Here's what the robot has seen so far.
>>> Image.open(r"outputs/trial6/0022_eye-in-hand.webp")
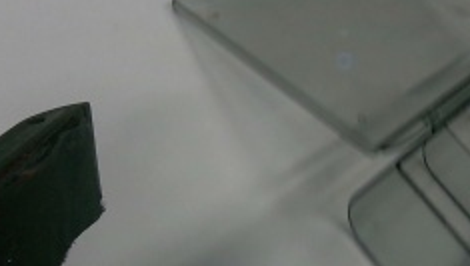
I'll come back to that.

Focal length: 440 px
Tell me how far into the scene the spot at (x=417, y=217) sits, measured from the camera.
It's about 19.1 cm away.
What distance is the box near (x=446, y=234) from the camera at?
I'd estimate 19.1 cm.
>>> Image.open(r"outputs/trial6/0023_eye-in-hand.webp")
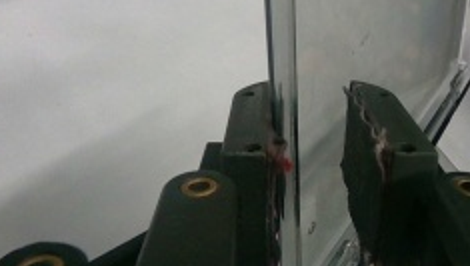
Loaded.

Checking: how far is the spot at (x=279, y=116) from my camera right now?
It's roughly 8.8 cm from the lens.
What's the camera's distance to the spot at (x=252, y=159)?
Maybe 7.8 cm.
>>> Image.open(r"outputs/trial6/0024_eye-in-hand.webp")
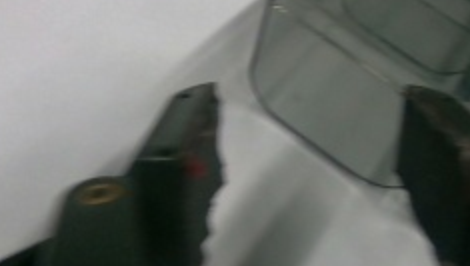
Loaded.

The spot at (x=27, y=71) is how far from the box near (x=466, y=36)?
Approximately 17.4 cm.
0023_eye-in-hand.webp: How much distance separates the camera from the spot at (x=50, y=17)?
Roughly 17.1 cm from the viewpoint.
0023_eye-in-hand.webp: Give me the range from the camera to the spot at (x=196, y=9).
Close to 21.2 cm.
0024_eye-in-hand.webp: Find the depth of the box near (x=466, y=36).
Looks like 18.1 cm.
